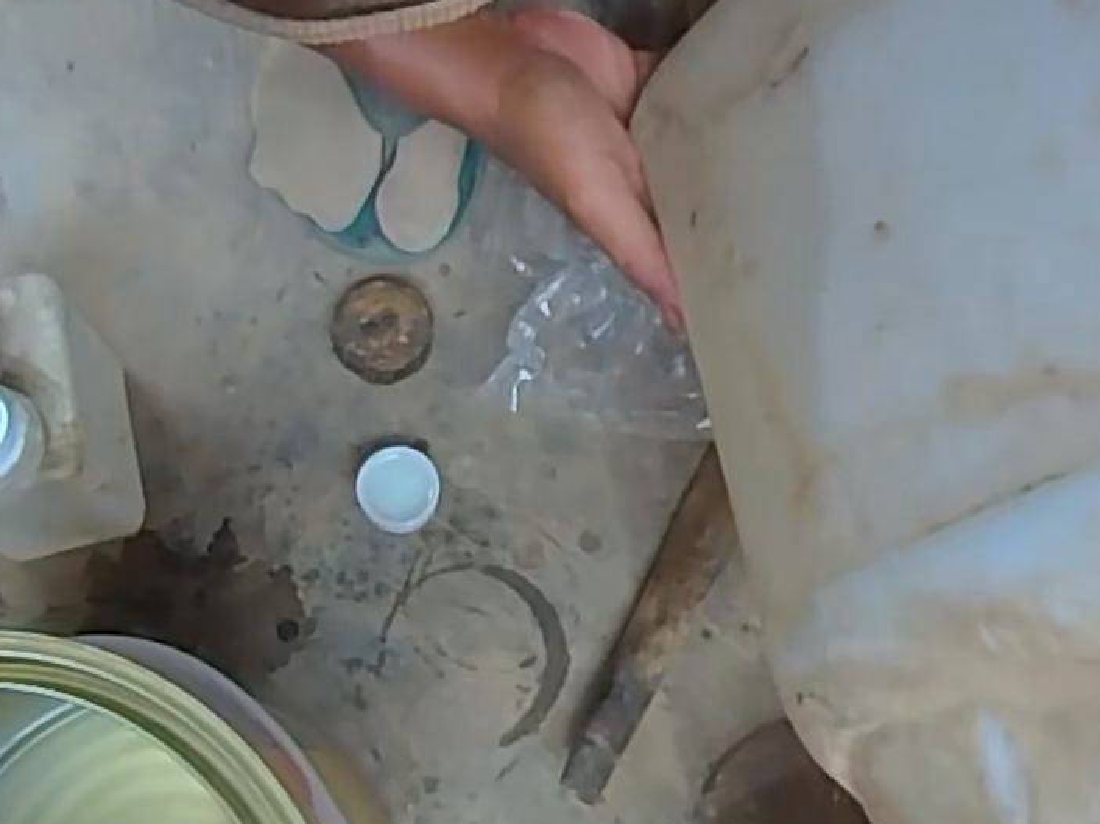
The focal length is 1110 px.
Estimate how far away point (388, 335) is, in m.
0.50
